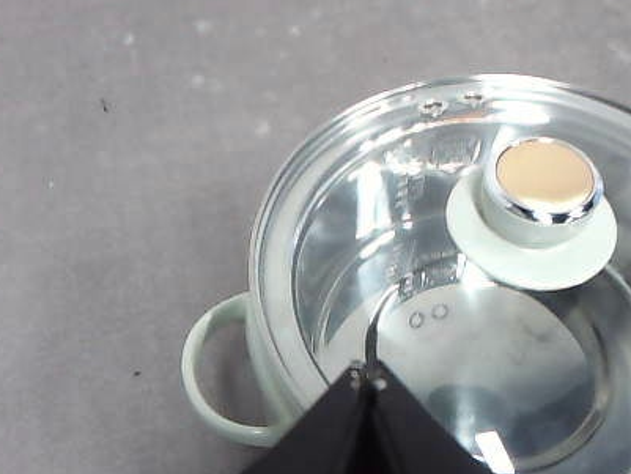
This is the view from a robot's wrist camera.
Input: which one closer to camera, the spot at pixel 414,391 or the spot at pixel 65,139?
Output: the spot at pixel 414,391
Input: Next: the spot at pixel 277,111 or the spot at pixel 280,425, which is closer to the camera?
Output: the spot at pixel 280,425
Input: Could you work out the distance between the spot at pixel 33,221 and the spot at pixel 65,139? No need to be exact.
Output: approx. 8 cm
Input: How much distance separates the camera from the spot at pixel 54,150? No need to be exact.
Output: approx. 56 cm
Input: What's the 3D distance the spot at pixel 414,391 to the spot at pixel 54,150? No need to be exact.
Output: approx. 36 cm
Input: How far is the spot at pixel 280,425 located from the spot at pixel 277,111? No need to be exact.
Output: approx. 34 cm
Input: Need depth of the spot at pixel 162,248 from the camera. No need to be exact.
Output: approx. 50 cm
